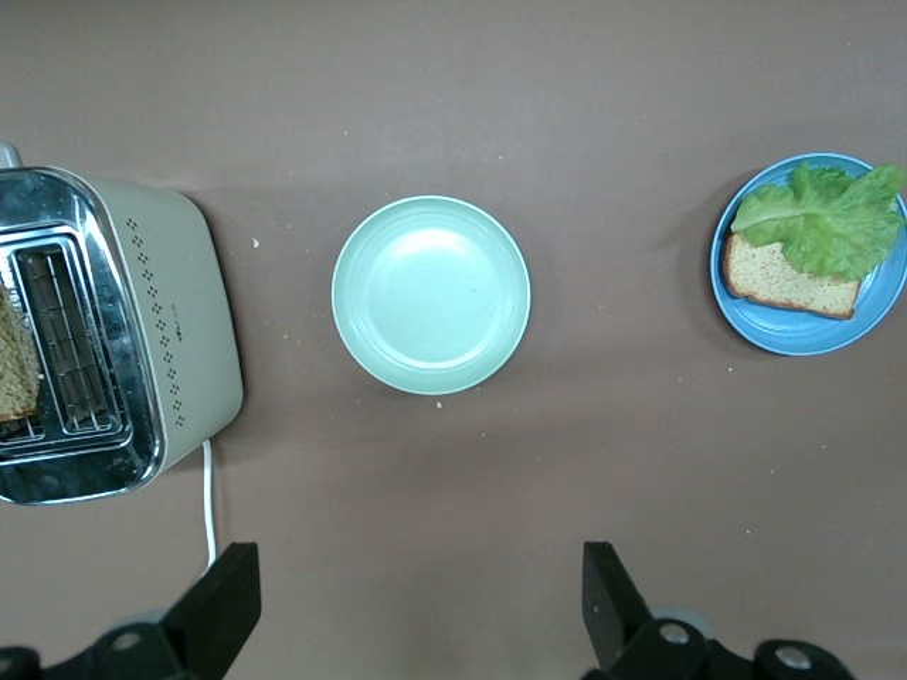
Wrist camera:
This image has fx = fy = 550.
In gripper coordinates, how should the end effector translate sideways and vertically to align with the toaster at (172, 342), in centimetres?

Left 22 centimetres; up 4 centimetres.

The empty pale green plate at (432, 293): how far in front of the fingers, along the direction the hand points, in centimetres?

41 centimetres.

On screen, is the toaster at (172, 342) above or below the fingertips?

Above.

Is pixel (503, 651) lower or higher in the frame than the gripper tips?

Lower.

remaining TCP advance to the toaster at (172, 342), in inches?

11 inches.

